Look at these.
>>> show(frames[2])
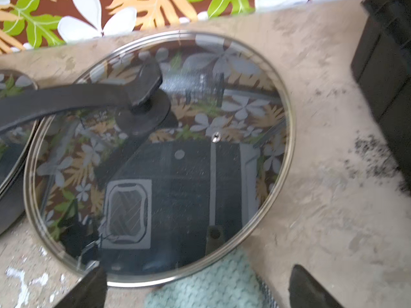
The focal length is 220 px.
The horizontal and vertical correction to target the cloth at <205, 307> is 0.9 centimeters right and 12.7 centimeters down.
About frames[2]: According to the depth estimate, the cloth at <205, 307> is 20.8 centimeters from the camera.
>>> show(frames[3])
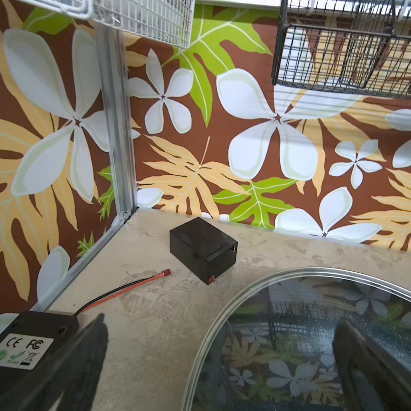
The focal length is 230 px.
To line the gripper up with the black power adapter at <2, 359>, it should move 21.8 centimeters left and 14.5 centimeters down.
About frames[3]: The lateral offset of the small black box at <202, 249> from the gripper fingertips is 3.1 centimeters left.
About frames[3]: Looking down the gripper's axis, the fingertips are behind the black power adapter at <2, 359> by 7.6 centimeters.
